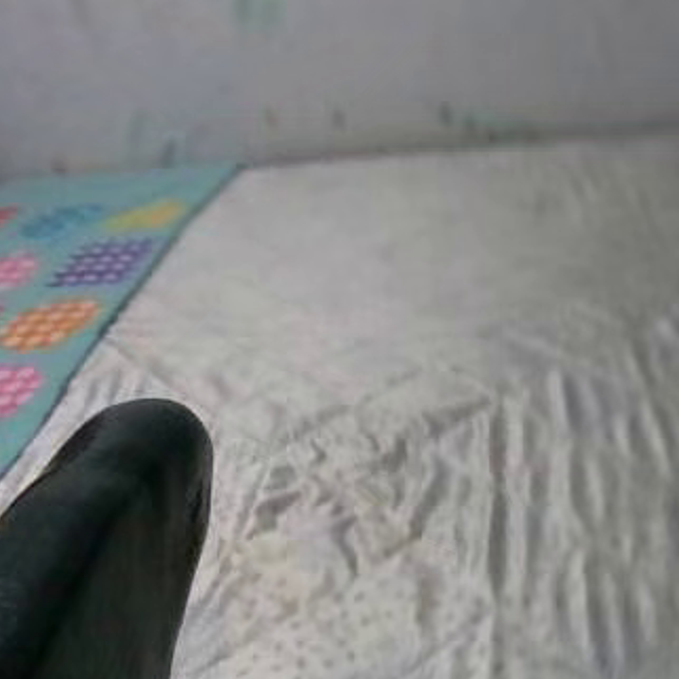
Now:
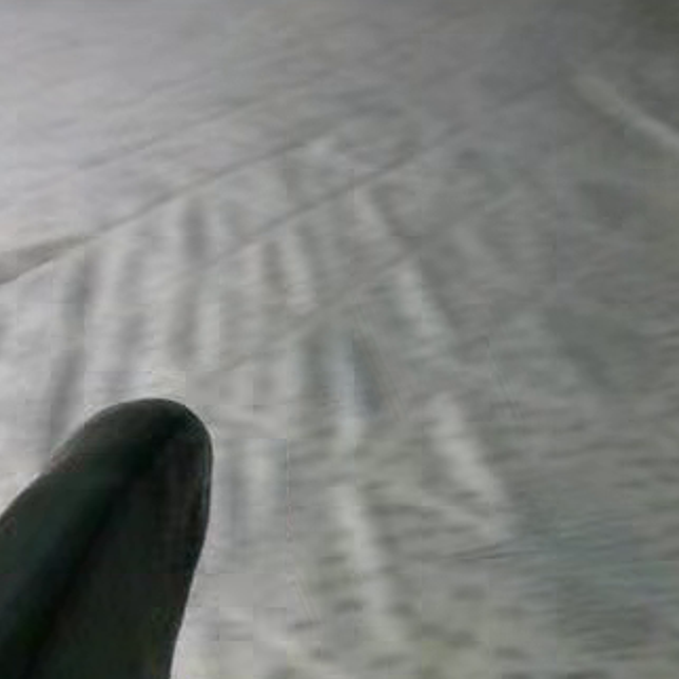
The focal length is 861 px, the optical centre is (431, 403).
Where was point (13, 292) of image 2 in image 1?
[446, 444]
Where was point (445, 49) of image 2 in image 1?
out of view
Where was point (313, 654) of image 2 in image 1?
out of view
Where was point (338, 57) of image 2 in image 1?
[668, 237]
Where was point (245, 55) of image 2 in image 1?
[589, 234]
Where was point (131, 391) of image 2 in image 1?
[544, 531]
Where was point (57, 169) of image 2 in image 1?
[460, 339]
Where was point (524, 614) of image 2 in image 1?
out of view
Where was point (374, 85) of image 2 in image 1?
out of view
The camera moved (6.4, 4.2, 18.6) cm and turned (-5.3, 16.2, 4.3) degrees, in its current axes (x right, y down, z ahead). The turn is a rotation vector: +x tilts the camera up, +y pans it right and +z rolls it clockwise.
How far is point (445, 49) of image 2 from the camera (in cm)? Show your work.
Match in image 1: out of view, so can't triangulate
Depth by eye ≈ 89.2 cm
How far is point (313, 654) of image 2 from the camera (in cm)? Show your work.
Match in image 1: out of view, so can't triangulate
Depth by eye ≈ 32.4 cm
